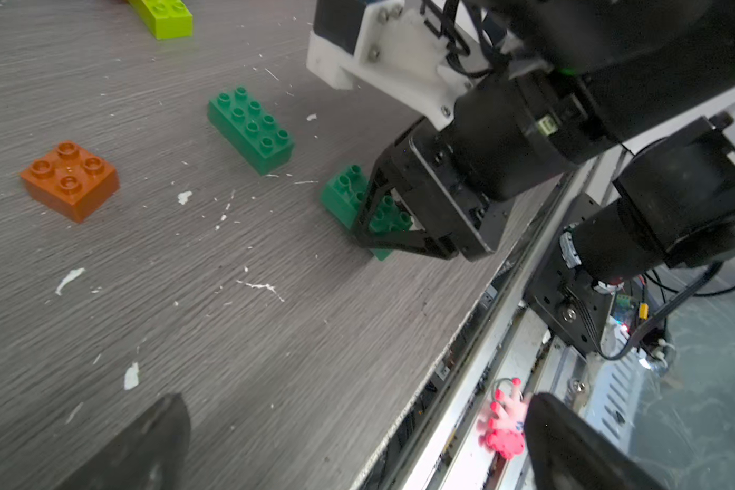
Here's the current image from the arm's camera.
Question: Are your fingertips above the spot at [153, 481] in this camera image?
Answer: Yes.

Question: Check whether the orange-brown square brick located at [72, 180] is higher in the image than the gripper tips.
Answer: Yes.

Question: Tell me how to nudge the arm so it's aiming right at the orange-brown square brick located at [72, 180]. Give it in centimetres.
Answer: 15.5 centimetres to the left and 1.5 centimetres up.

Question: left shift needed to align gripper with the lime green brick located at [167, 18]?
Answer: Yes.

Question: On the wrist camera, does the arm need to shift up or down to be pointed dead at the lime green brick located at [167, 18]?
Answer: Up.

